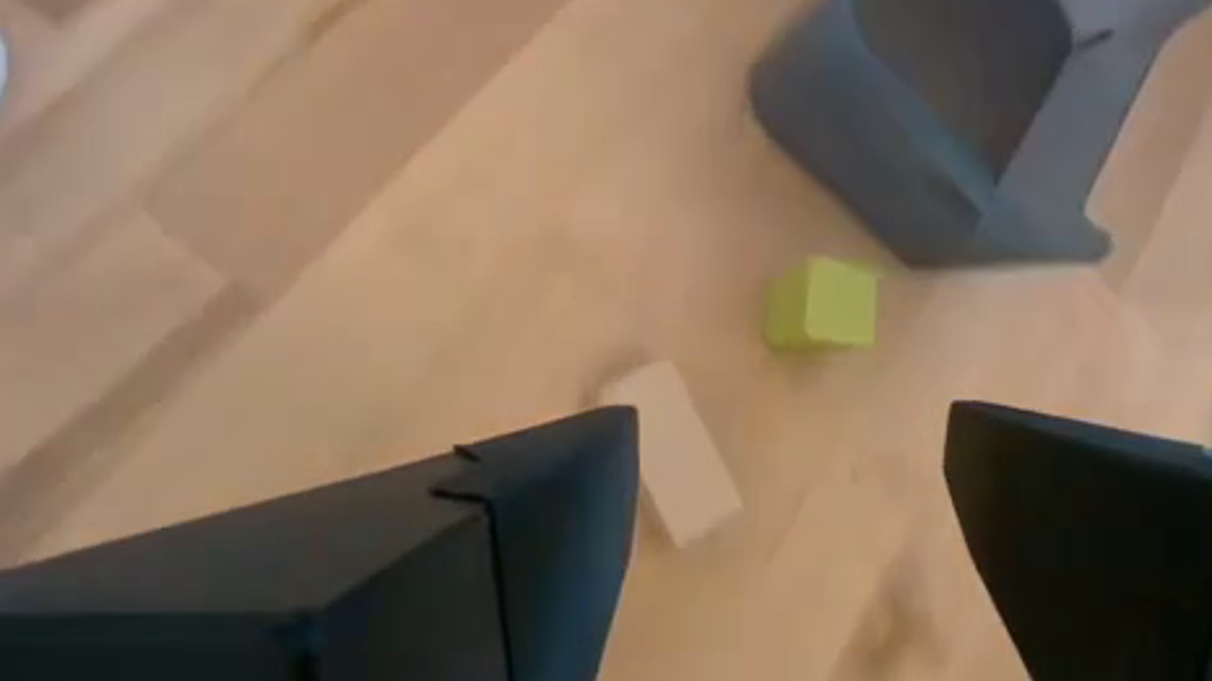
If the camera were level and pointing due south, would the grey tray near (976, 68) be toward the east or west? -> west
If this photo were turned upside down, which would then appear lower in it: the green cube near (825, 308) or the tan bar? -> the green cube
